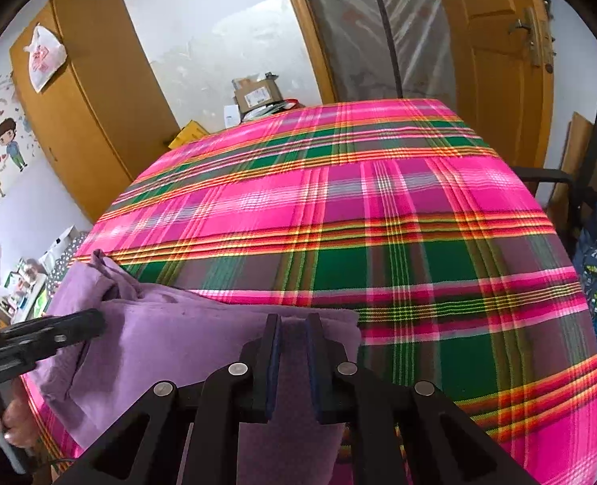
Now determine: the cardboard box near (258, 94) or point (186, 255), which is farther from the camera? the cardboard box near (258, 94)
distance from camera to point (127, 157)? ~102.4 centimetres
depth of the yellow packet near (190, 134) ~130.0 centimetres
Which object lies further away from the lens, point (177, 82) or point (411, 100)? point (177, 82)
